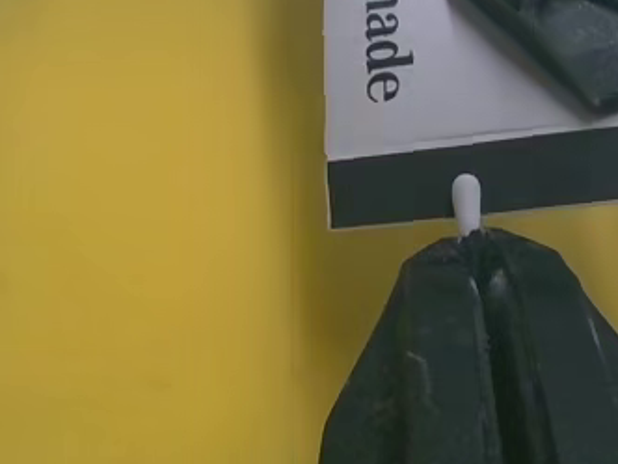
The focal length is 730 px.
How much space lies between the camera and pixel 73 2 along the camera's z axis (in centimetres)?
19.8

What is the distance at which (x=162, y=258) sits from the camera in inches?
6.28

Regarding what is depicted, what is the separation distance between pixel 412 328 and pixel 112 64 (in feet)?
0.46

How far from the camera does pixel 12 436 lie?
133 mm

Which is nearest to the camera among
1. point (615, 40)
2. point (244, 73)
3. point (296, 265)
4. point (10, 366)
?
point (615, 40)

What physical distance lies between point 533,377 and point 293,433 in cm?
8.6

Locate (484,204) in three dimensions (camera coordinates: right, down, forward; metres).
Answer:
(0.026, -0.004, 0.109)

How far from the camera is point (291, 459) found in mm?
142

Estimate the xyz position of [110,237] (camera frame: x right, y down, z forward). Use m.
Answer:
(-0.041, 0.001, 0.160)

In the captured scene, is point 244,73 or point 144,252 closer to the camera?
point 144,252

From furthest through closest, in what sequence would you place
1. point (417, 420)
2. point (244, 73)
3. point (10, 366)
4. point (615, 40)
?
point (244, 73), point (10, 366), point (615, 40), point (417, 420)

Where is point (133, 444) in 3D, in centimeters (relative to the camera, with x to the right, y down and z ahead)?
(-3.1, 3.7, 13.7)

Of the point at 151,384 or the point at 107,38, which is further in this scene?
the point at 107,38

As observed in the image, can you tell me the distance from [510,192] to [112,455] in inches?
3.25

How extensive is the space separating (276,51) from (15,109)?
6.9 centimetres

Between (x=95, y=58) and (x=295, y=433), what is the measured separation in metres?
0.10

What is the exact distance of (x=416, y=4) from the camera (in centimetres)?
11.8

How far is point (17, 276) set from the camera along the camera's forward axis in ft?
0.49

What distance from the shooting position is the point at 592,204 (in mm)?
104

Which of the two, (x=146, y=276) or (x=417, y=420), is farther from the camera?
(x=146, y=276)

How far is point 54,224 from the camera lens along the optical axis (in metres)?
0.16

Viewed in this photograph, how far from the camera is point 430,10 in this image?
0.384 feet

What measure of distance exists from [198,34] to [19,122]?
5.5 cm
